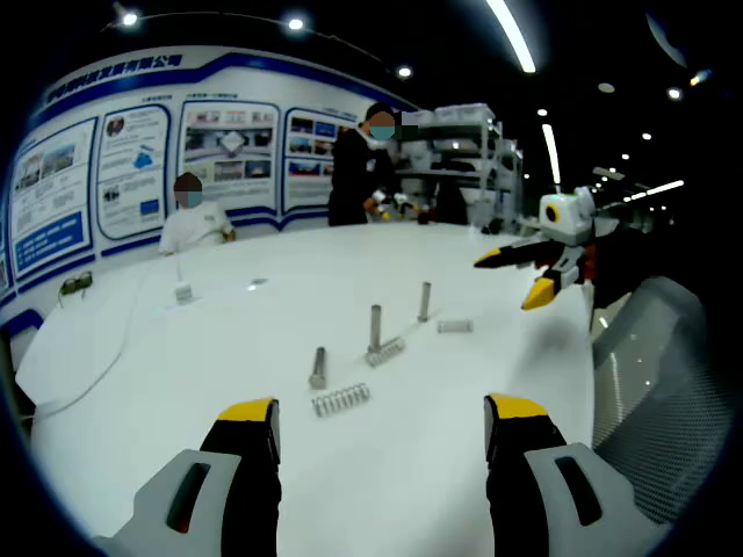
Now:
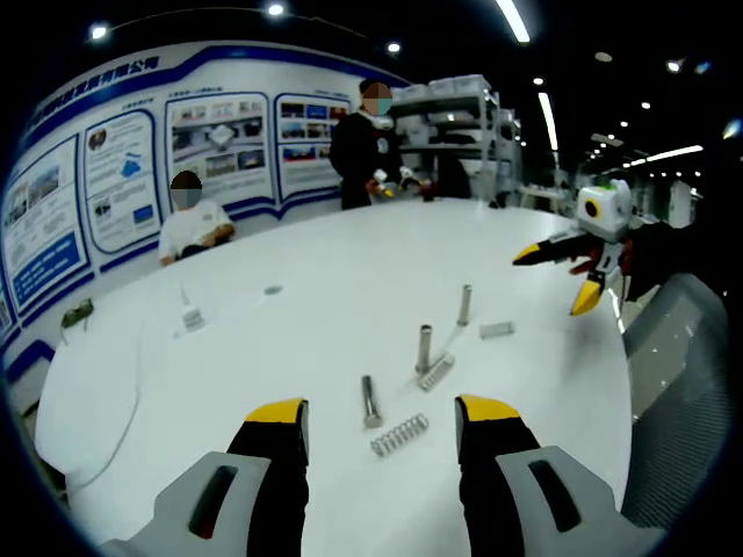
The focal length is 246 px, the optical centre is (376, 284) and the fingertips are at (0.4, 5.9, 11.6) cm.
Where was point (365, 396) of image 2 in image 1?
[316, 363]
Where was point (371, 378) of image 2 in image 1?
[325, 350]
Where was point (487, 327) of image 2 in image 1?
[445, 323]
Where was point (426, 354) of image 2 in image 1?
[377, 336]
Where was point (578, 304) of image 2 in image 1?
[530, 298]
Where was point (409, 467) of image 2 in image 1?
[347, 428]
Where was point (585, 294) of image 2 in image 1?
[538, 289]
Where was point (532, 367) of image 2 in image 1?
[484, 358]
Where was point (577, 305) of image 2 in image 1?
[529, 299]
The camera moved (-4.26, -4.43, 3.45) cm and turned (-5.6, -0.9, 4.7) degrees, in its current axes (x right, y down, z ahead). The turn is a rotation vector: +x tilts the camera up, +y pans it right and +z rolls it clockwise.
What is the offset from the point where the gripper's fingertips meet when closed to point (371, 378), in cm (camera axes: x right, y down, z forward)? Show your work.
In image 1: (325, 350)
Lens distortion: small
With the camera's turn undone = (325, 350) rotated by (5.6, 0.9, -4.7) degrees = (335, 328)
Parallax in y = 328 - 378 = -50 px
Pixels from centre = 328 - 284 = 44 px
Depth = (focal length * move down - pixels from centre * move ahead) / parallax = (246 * (-4.43) - 44 * 3.45) / (-50) = (-1089.78 - 151.8) / (-50) = -1241.58 / (-50) = 24.8 cm
Right of the camera ≈ -0.6 cm
Down from the camera ≈ 9.9 cm
From the fingertips = (right, down, depth) - fingertips = (-0.6, 9.9, 24.8) - (0.4, 5.9, 11.6) = (-1.0, 4.0, 13.2) cm
Between the fingers? no
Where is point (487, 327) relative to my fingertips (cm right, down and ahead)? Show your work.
In image 1: (445, 323)
Lens distortion: too large to triangulate
Depth by eye ≈ 30.2 cm
Right of the camera ≈ 14.7 cm
Down from the camera ≈ 5.7 cm
From the fingertips = (right, down, depth) - fingertips = (14.7, 5.7, 30.2) - (0.4, 5.9, 11.6) = (14.3, -0.2, 18.6) cm
Between the fingers? no
